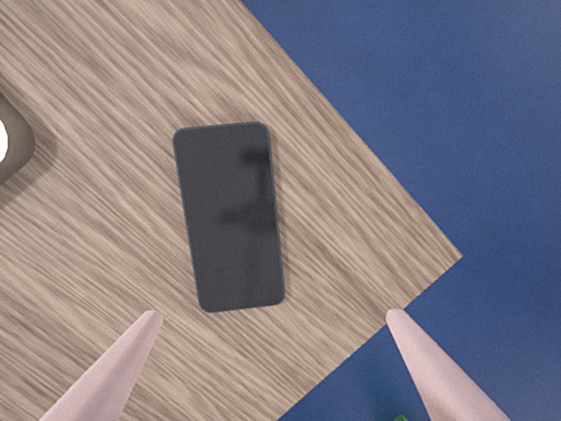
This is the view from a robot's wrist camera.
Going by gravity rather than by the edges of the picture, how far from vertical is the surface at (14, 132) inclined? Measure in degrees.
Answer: 0
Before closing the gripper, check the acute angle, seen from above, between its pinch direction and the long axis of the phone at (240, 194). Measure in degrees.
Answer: 84
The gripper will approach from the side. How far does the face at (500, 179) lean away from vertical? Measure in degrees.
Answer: 90
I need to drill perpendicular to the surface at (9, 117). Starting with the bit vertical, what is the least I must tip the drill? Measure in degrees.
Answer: 90
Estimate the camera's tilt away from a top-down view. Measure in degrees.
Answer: 11
